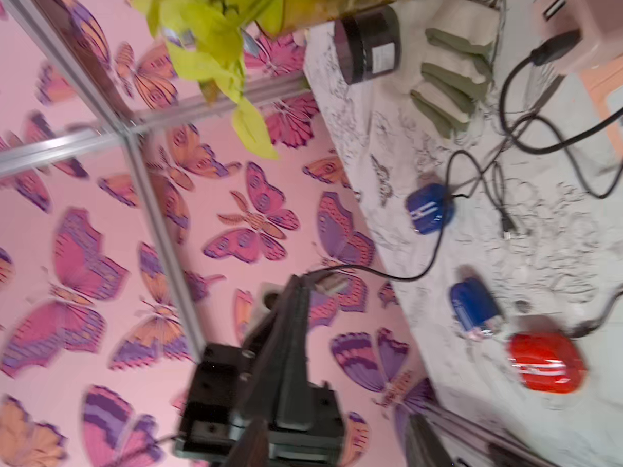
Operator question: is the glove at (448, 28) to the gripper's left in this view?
No
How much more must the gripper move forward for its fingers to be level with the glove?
Around 30.3 centimeters
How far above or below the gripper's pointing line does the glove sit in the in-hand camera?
Up by 10.8 centimeters
